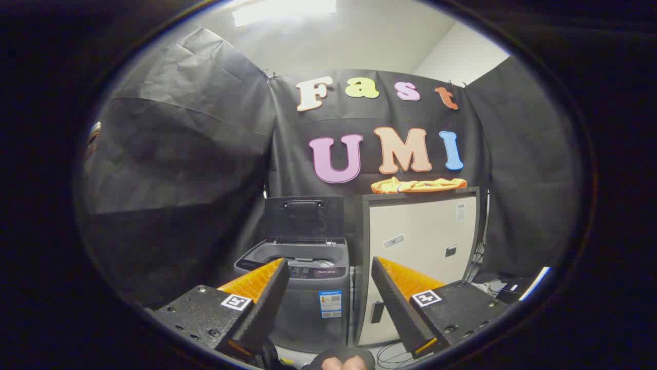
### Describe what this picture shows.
A fisheye view past two orange and black gripper fingers shows an open top-loading washing machine beside a white cabinet with a yellow-orange cloth on top, in front of black sheeting with colorful letters.

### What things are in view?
Washing machine, white cabinet, yellow-orange cloth, colorful letters, black sheeting, gripper fingers, ceiling light

### Measure the white cabinet near [421, 241] to the point near [418, 185], straight line. In cm, please.
16.7cm

### From the camera, how far is the point near [418, 185] in cm?
38.4cm

